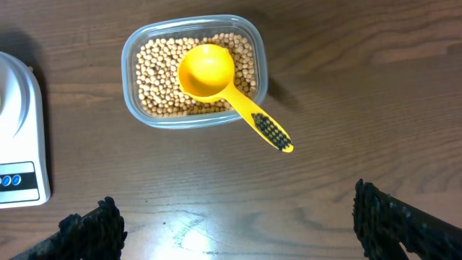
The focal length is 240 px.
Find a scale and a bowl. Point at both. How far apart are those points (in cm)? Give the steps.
Scale: at (24, 184), depth ≈ 31.6 cm
Bowl: at (199, 27), depth ≈ 26.5 cm
Offset in the image plane ≈ 31.0 cm
Depth offset = 31.6 − 26.5 = 5.1 cm
Distance = √(offset in the image plane² + depth offset²) = √(31.0² + 5.1²) = 31.4 cm
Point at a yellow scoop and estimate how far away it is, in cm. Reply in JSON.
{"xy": [206, 69], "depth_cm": 26.8}
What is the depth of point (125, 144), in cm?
33.1
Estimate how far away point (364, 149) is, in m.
0.314
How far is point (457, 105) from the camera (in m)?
0.311
